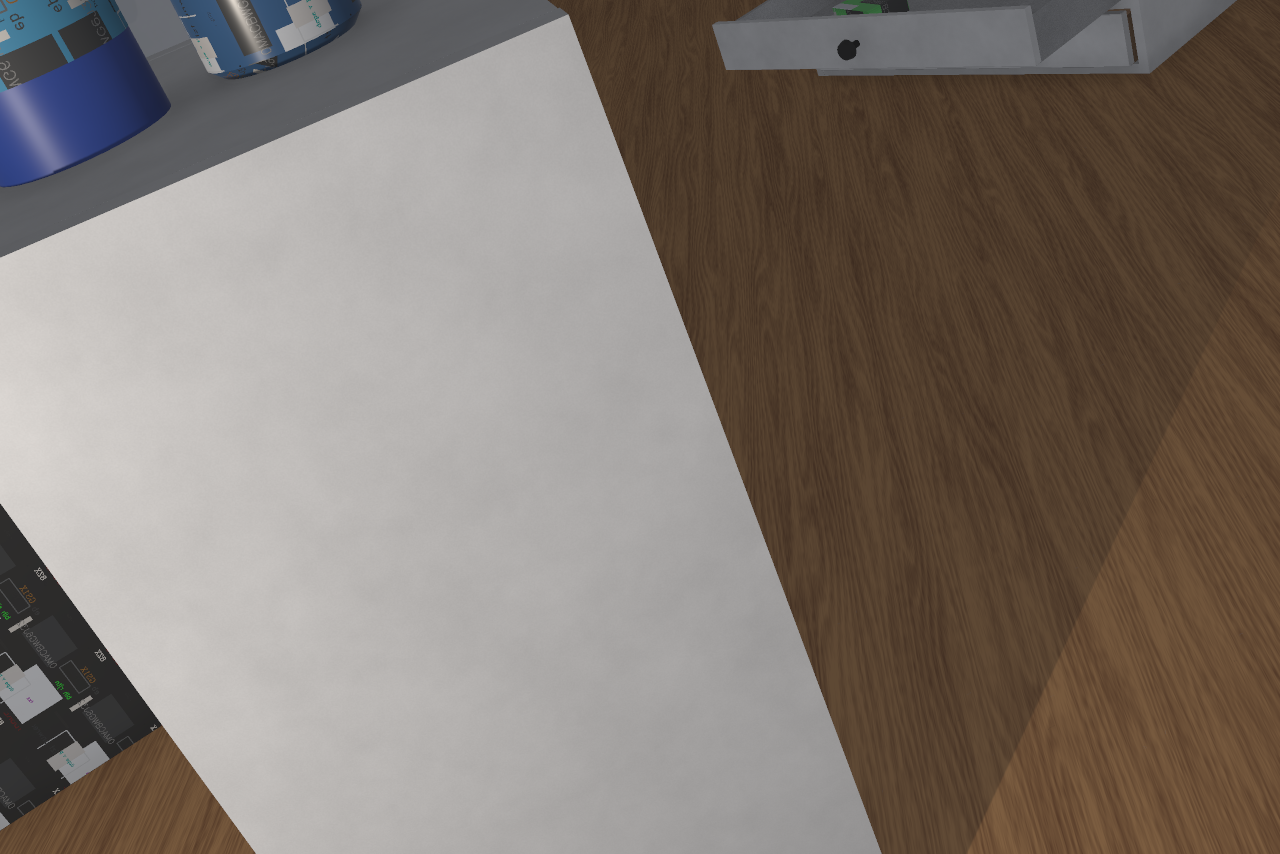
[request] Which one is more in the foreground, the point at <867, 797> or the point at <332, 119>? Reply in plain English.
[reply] The point at <332, 119> sits closer.
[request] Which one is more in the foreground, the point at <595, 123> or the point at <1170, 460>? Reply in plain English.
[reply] The point at <595, 123> sits closer.
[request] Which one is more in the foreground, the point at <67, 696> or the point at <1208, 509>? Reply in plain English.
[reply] The point at <1208, 509> sits closer.
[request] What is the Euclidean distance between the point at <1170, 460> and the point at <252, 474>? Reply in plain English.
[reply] Looks like 80.4 centimeters.
